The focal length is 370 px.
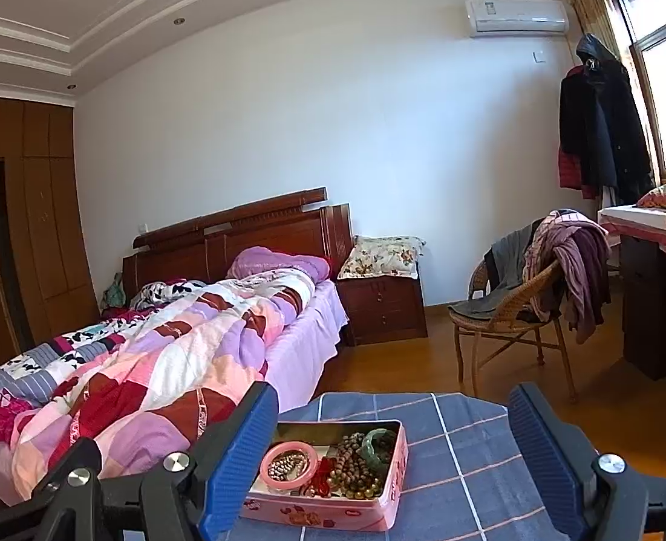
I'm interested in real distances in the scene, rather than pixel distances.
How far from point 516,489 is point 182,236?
288.5 cm

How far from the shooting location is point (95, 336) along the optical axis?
5.587 feet

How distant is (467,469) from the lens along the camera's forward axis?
35.9cm

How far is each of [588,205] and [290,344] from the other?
2327 millimetres

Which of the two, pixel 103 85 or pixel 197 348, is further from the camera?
pixel 103 85

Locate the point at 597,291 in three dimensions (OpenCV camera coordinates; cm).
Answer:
(89.2, 6.5, 103.3)

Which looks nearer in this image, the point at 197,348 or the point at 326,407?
the point at 326,407

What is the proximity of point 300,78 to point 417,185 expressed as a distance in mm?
1209

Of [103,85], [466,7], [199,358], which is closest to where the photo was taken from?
[199,358]

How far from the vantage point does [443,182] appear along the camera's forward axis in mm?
2448

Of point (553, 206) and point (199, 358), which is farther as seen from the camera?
point (553, 206)

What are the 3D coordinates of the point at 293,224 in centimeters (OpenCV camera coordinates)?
(-27.1, -31.1, 251.7)

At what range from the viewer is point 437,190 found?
246.4cm

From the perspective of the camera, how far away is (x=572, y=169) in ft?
6.264

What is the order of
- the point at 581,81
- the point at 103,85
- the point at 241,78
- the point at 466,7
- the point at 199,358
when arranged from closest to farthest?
the point at 199,358
the point at 581,81
the point at 466,7
the point at 241,78
the point at 103,85

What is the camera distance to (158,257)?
2.793 meters

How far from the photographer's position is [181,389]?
942 mm

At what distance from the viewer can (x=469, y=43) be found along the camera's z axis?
2246 mm

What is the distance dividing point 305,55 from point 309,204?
117.5 cm

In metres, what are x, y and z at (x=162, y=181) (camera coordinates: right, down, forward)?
(-1.479, -0.758, 2.890)

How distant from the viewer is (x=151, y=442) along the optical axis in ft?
2.155

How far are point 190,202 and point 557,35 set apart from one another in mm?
3219

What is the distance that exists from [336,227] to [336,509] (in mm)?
2189
